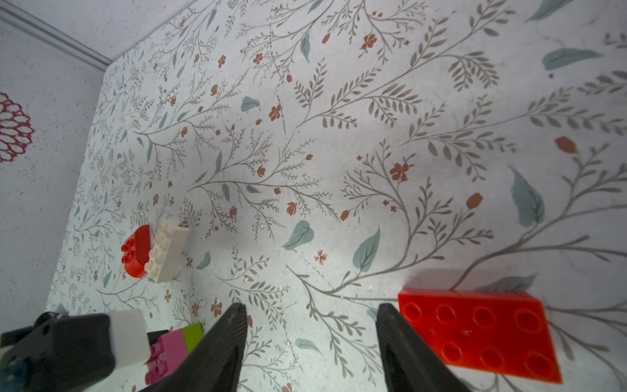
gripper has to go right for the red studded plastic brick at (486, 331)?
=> Yes
